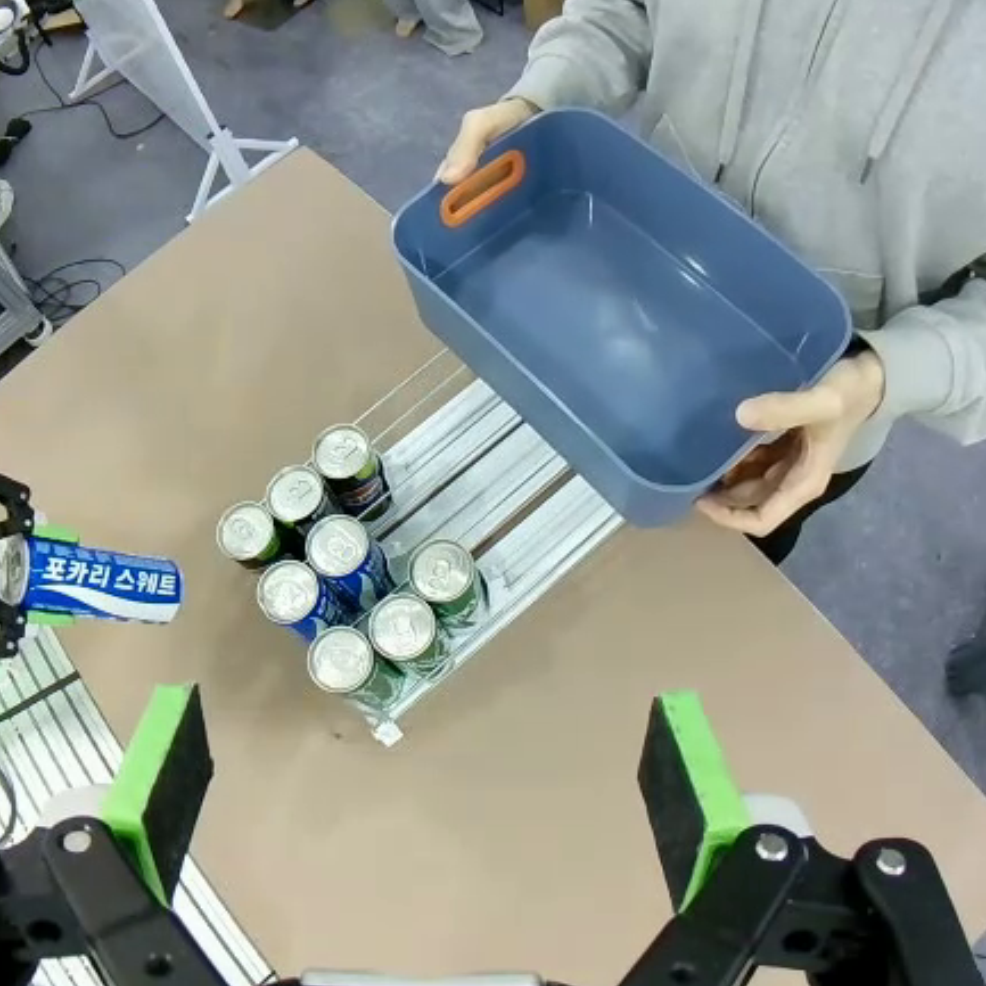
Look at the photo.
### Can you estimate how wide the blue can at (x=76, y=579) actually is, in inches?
1.9

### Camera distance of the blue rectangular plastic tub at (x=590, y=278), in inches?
24.4

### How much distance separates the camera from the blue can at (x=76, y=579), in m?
0.537

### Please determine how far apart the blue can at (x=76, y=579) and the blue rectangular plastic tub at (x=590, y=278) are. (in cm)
44.6

